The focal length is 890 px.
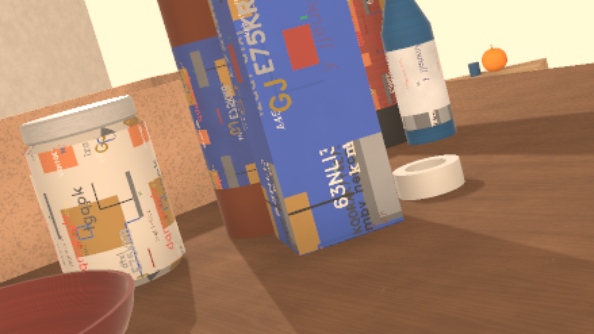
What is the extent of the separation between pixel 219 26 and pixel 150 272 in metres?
0.175

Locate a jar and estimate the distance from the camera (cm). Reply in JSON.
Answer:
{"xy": [103, 191], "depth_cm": 60.2}

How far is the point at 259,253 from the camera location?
2.018 ft

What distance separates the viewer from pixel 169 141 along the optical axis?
2.753ft

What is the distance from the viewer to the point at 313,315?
45.7 centimetres

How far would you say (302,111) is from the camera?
56.8 cm

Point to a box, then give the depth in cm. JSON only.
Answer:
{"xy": [301, 84], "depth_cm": 56.6}

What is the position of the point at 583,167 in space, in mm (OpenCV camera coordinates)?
(198, 0, 600)

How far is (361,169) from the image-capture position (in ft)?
1.908

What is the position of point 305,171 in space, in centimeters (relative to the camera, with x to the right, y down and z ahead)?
(0.5, 0.3, 57.2)

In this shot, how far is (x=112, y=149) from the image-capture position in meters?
0.604

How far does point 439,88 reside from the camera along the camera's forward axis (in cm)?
85.0

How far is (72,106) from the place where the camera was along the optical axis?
119.1cm
